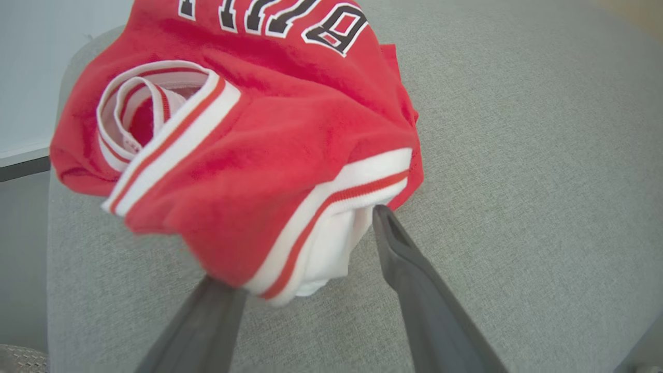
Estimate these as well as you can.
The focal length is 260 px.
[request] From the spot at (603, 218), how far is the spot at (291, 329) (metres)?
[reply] Close to 0.240 metres.
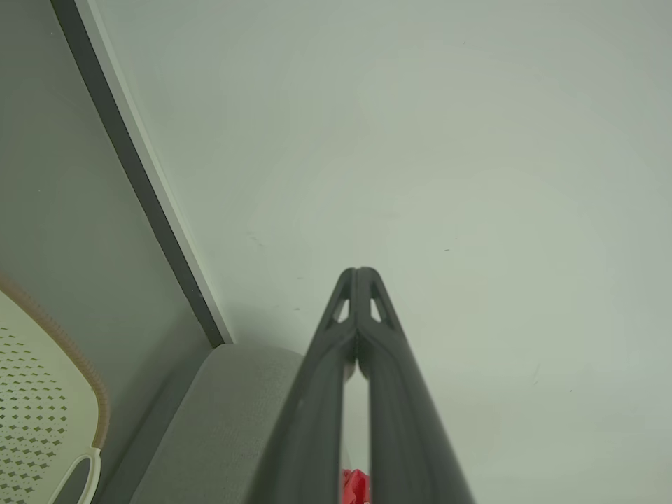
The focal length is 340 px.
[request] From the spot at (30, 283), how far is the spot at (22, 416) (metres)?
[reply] Close to 0.170 metres.
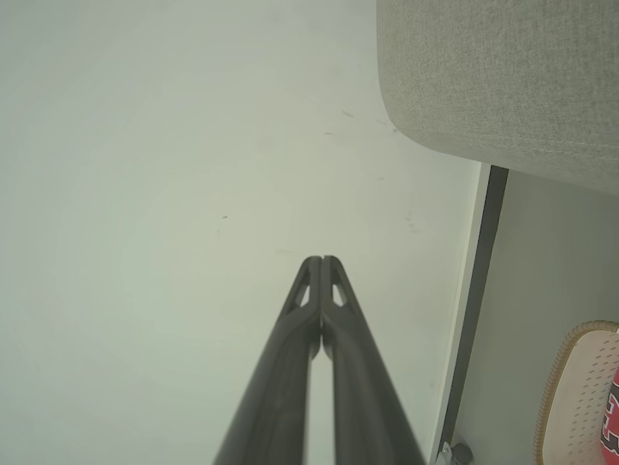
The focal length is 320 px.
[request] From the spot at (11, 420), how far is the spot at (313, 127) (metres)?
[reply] Close to 1.009 metres.
